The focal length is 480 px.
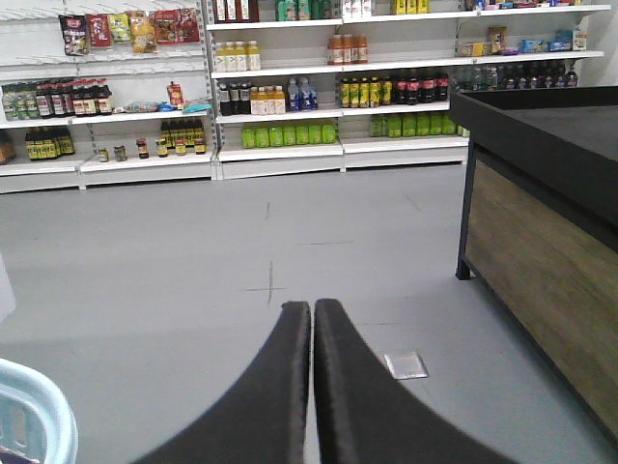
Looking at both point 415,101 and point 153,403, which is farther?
point 415,101

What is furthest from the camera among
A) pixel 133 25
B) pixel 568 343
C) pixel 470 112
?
pixel 133 25

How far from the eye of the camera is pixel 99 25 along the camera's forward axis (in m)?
3.361

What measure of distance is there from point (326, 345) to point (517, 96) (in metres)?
1.857

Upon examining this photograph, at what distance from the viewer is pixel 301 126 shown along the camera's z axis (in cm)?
356.7

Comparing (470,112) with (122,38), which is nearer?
(470,112)

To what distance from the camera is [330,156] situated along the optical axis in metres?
3.441

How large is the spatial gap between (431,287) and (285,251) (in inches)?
28.63

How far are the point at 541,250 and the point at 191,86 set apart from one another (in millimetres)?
2929

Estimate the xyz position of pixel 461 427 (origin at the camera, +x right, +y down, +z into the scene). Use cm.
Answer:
(41.6, 57.0, 129.9)

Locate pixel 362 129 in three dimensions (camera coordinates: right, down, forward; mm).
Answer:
(435, -688, 3736)

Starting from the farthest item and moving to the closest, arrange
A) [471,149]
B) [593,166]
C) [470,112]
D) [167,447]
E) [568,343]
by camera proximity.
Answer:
[471,149], [470,112], [568,343], [593,166], [167,447]

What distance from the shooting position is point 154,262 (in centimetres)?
230.3

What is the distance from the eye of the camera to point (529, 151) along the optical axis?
1229mm

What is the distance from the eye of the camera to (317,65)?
3.511 m

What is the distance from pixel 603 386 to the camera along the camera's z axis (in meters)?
1.130

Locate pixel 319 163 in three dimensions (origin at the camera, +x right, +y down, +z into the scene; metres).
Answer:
(0.088, -0.385, 3.466)

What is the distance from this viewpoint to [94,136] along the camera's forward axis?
364.7 cm

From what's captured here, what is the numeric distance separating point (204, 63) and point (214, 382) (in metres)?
2.657

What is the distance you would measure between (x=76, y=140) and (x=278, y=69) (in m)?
1.644

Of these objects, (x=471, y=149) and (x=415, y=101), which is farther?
(x=415, y=101)

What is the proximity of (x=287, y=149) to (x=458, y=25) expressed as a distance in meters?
1.553

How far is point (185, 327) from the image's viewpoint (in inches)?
70.66
